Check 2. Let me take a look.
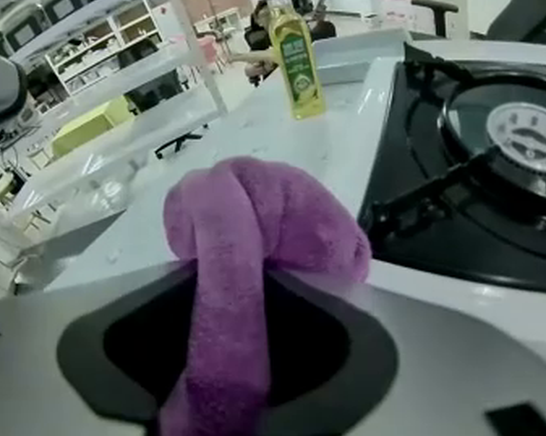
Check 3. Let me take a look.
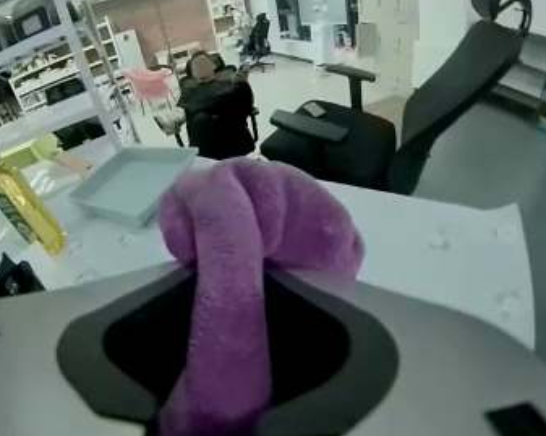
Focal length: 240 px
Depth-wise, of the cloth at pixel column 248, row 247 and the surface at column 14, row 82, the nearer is the cloth at pixel column 248, row 247.
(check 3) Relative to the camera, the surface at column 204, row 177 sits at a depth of 10.3 cm.
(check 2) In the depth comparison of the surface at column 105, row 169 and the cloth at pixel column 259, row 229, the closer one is the cloth at pixel column 259, row 229.
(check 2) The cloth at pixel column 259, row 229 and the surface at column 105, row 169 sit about 154.3 cm from each other.
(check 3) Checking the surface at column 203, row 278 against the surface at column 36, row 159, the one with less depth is the surface at column 203, row 278.
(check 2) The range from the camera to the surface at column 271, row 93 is 42.1 cm.
